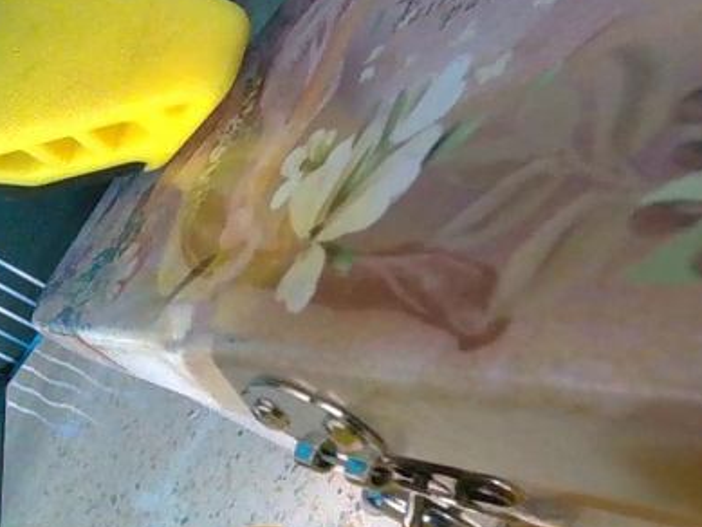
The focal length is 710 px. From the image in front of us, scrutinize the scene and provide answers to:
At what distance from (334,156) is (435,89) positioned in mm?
16

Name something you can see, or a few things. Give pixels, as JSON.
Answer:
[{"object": "hasp", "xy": [287, 406]}, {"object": "pink tin", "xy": [616, 130]}]

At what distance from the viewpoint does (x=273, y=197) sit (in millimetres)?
93

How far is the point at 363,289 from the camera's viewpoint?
6.4cm

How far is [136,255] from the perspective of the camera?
129 mm

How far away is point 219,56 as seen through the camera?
125 millimetres

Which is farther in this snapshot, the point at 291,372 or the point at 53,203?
the point at 53,203

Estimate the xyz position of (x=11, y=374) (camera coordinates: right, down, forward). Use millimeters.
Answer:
(-305, 100, 643)

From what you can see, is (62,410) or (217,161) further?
(62,410)

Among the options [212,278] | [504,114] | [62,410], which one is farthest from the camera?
[62,410]

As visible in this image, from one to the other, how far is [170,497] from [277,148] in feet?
0.644

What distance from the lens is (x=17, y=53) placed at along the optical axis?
13.4cm

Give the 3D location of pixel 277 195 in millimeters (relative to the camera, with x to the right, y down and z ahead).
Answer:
(-9, -9, 93)

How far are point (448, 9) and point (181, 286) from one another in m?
0.052

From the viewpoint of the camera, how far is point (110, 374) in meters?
0.391

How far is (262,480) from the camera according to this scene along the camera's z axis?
0.717ft

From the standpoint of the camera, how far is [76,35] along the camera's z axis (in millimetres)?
132

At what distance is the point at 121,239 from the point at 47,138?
23 mm
